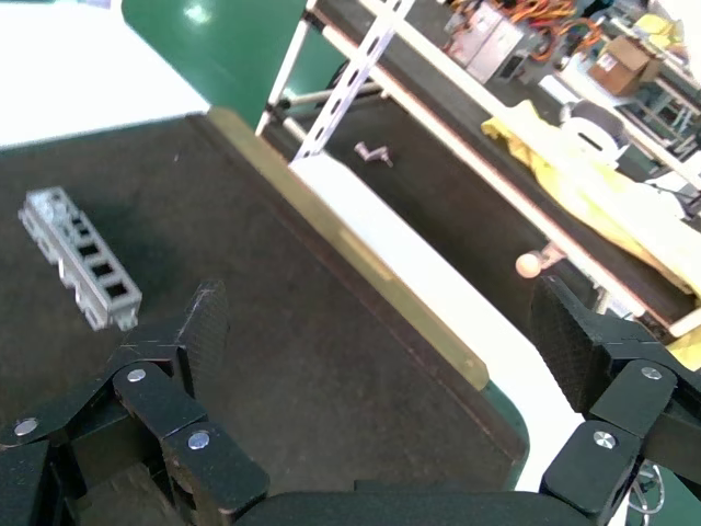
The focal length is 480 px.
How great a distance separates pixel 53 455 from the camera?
0.289 feet

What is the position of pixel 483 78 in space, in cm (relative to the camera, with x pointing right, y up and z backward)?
(35.5, 49.3, -127.3)

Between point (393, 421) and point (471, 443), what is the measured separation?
9.0cm

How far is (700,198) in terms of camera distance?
137.6cm

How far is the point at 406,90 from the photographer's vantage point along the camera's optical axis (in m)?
1.052

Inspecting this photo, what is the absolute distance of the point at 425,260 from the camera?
66.7 cm

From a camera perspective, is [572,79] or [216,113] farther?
[572,79]

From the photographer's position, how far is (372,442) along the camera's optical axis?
0.397m

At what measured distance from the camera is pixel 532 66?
1415 millimetres

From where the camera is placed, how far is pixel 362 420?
1.326ft

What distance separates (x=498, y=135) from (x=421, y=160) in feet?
1.917

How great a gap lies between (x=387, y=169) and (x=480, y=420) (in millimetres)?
1107

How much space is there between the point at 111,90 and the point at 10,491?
714mm

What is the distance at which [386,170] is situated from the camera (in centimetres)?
148.3

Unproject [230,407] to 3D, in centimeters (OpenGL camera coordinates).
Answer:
(-9.0, -10.8, -35.6)

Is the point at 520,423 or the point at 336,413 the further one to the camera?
the point at 520,423

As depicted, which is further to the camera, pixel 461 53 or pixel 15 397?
pixel 461 53

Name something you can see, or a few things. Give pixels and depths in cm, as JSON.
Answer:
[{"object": "dark tray", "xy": [268, 296], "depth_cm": 43.2}]
